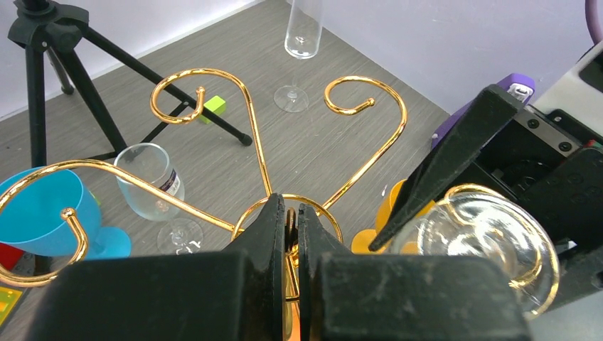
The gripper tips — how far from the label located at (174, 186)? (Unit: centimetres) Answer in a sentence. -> The separation between the fingertips and the label located at (174, 186) measures 19.6 cm.
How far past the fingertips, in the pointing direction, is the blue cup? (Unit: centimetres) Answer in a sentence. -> Measured along the approach axis, the fingertips are short of the blue cup by 10.4 cm.
